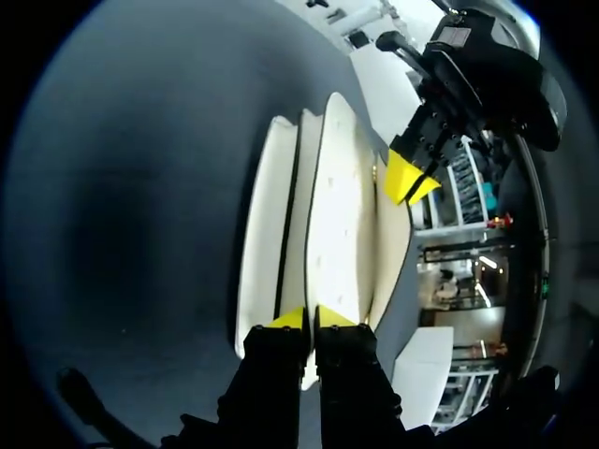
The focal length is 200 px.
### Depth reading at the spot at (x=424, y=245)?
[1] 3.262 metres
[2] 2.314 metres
2

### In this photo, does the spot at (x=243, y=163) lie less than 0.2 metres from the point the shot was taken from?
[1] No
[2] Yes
2

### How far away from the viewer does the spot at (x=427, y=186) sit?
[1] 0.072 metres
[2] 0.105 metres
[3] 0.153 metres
3

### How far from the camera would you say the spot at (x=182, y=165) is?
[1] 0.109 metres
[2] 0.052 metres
1

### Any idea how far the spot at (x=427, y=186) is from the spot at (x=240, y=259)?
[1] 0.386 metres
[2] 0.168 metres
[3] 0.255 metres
2

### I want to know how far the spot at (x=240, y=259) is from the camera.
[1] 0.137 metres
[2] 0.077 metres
1

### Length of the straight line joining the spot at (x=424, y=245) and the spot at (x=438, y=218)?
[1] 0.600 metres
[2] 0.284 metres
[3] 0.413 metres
3

